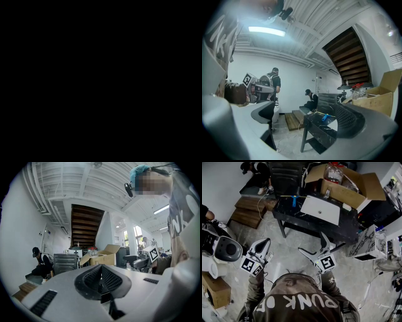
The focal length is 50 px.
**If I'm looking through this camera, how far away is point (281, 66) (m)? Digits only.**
2.07

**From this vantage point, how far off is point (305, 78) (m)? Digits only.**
2.54

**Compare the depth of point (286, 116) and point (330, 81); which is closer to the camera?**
point (286, 116)

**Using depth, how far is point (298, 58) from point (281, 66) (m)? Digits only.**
0.90

